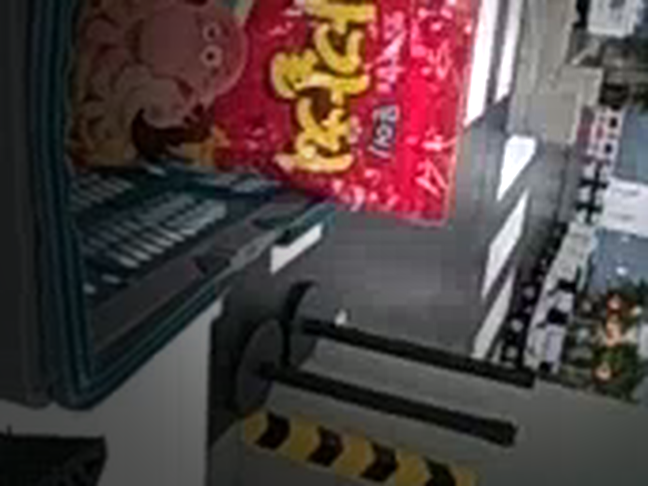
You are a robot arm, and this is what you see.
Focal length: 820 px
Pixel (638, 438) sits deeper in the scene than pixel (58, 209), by nine feet.
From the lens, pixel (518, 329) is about thirty feet away.
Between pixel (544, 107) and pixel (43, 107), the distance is twenty-two feet.
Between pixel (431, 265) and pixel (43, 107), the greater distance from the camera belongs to pixel (431, 265).
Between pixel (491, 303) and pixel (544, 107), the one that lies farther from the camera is pixel (491, 303).
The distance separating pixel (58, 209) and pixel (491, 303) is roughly twenty-six feet.
